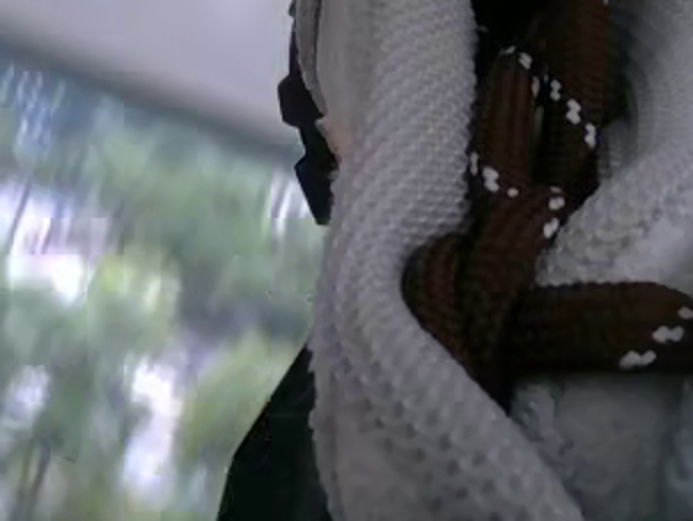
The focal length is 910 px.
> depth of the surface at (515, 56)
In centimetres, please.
7.0 centimetres
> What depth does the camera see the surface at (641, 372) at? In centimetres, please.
6.1 centimetres
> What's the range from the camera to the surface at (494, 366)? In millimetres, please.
62 millimetres
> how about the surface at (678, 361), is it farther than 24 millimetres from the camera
yep
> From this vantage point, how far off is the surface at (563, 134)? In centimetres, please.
6.7 centimetres
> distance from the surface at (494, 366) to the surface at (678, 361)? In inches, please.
0.5 inches
